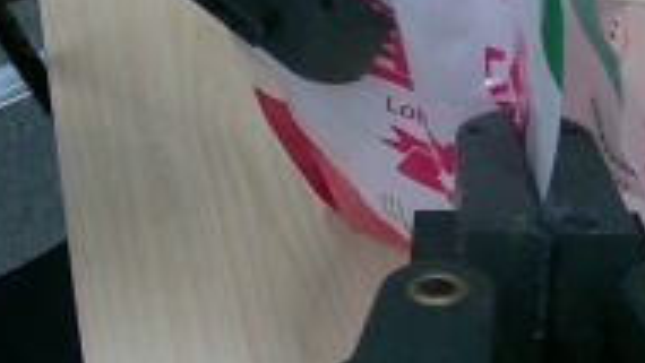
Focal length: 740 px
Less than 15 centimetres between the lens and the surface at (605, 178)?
yes
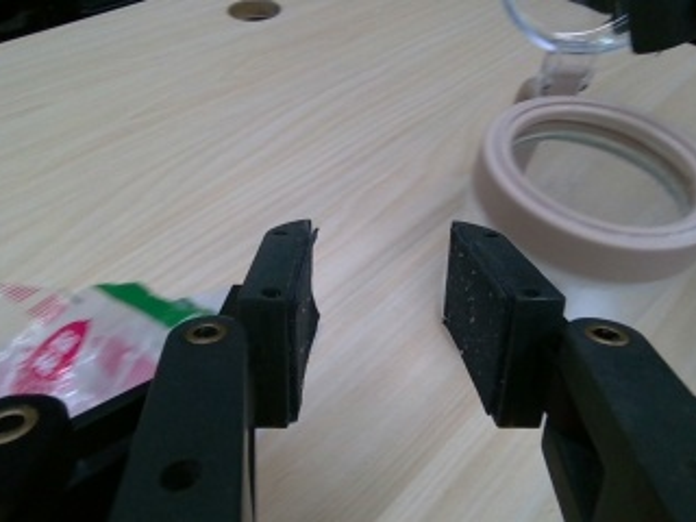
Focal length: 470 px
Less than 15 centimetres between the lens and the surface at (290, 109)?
no
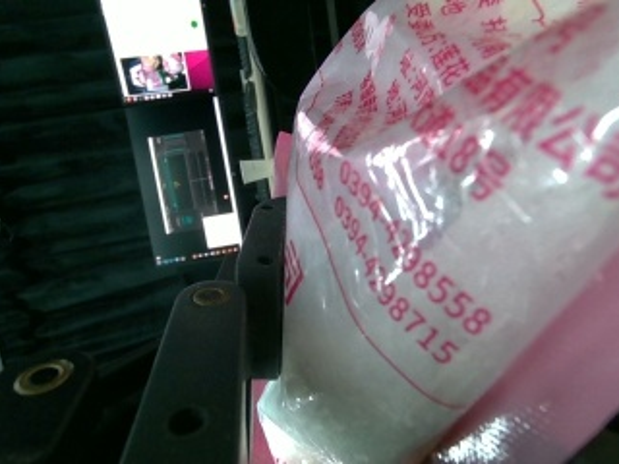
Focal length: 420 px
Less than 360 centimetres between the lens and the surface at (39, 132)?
yes
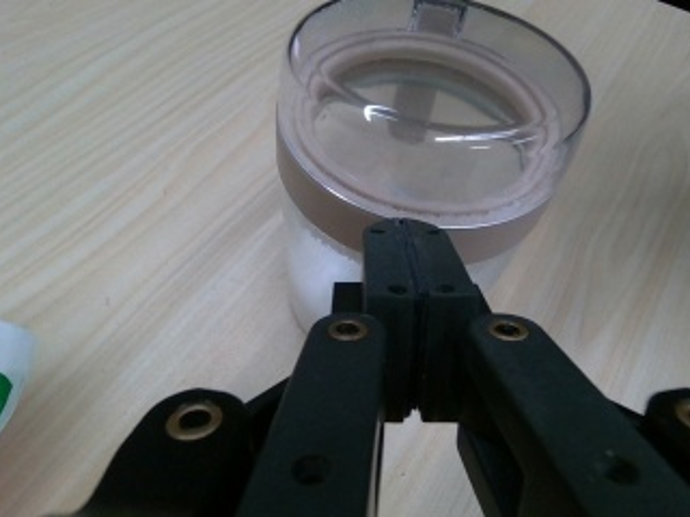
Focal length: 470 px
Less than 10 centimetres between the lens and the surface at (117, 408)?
no
